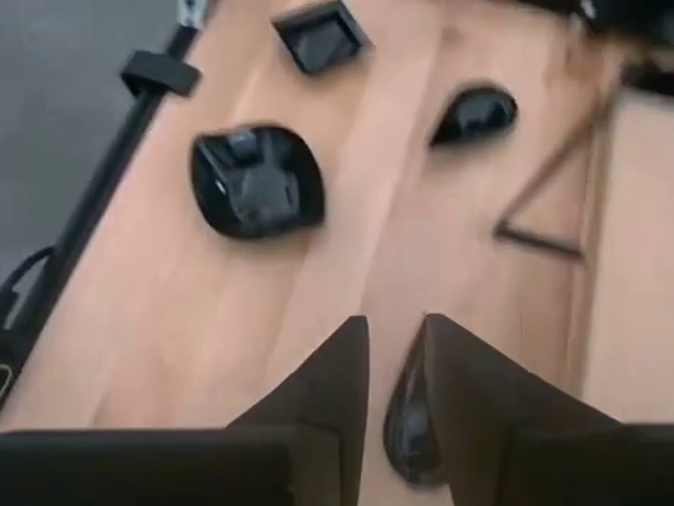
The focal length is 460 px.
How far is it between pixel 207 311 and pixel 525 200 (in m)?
0.24

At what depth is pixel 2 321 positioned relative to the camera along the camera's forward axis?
28.0cm

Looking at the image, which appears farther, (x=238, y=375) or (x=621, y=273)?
(x=238, y=375)

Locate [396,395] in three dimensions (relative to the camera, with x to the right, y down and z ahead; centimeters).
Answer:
(3.7, 8.8, 27.9)

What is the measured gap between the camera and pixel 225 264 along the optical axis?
1.036 feet

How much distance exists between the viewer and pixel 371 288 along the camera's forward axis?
30.8 cm

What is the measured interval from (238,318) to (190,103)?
178 mm

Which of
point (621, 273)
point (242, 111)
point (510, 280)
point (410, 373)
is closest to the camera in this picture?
point (621, 273)

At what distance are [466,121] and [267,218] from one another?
16.6cm

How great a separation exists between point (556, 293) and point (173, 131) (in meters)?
0.30

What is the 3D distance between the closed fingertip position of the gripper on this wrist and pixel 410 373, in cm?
18.5

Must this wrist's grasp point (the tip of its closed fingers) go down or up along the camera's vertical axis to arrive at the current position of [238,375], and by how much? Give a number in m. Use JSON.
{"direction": "down", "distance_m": 0.058}

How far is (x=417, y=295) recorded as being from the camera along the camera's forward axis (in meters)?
0.31

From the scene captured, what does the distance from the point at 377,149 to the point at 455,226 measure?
8.4 centimetres

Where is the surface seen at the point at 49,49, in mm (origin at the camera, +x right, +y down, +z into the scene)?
(-868, -615, 1413)

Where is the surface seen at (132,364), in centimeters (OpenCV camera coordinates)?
(-13.0, 7.1, 29.4)

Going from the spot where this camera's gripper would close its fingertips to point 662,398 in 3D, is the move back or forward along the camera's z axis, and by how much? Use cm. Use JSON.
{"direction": "forward", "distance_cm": 3.1}

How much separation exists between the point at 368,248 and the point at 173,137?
0.564ft

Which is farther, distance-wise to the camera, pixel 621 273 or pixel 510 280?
pixel 510 280

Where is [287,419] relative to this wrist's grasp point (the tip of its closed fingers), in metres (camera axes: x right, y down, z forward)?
(-0.022, 0.002, -0.049)

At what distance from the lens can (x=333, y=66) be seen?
1.219 feet

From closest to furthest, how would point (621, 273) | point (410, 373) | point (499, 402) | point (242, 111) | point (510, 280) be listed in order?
point (499, 402) → point (621, 273) → point (410, 373) → point (510, 280) → point (242, 111)

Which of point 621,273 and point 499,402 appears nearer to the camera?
point 499,402

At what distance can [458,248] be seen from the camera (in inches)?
12.48

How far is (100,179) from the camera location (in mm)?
340

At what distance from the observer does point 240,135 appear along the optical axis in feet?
1.06

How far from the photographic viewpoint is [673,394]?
5.48 inches
